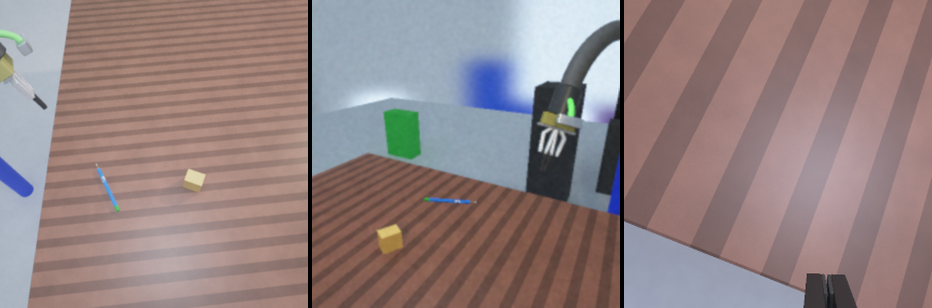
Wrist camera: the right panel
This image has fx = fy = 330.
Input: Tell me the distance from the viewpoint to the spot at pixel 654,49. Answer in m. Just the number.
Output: 0.218
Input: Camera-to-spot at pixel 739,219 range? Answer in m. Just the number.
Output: 0.207
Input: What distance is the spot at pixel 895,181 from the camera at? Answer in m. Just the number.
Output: 0.231
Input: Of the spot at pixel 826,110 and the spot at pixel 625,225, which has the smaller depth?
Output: spot at pixel 826,110
